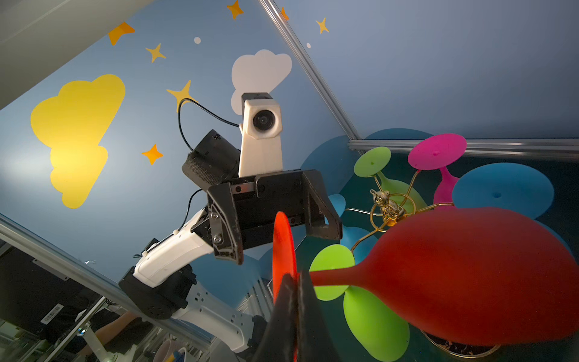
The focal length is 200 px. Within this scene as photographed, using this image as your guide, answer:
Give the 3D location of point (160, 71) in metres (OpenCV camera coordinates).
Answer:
(-0.433, -0.289, 0.671)

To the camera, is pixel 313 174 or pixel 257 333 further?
pixel 257 333

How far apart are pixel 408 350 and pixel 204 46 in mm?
966

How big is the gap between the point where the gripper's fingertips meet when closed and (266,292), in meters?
0.824

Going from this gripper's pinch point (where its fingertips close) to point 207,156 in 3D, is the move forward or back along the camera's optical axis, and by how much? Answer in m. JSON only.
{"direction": "forward", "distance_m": 0.171}

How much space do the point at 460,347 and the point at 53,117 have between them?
42.84 inches

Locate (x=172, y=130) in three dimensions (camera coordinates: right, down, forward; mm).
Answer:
(-410, -112, 701)

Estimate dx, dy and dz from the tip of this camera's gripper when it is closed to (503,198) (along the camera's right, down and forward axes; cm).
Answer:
(22.0, -1.8, 11.7)

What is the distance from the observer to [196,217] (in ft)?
1.150

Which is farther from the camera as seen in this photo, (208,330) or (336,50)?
(336,50)

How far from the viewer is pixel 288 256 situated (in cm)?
9.6

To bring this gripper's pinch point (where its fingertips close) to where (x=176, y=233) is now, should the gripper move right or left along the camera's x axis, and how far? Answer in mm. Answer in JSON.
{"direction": "left", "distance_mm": 210}

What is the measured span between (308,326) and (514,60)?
604 mm

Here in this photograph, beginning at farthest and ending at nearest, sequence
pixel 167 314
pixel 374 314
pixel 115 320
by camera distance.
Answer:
pixel 115 320 > pixel 167 314 > pixel 374 314

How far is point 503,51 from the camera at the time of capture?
40.5cm

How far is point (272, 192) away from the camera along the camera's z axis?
0.217 metres

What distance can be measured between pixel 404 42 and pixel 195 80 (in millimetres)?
656

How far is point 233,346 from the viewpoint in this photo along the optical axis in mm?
498

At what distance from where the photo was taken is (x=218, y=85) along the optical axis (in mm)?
745

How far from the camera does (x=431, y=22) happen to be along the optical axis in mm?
458

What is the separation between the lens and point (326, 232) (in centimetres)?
19.6

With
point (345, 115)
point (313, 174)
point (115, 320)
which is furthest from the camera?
point (115, 320)

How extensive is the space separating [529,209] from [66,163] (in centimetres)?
97.8

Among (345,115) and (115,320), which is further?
(115,320)

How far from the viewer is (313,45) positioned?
77.7 cm

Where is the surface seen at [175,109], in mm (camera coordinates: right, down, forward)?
(-398, -177, 698)

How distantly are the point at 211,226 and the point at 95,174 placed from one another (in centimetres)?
68.7
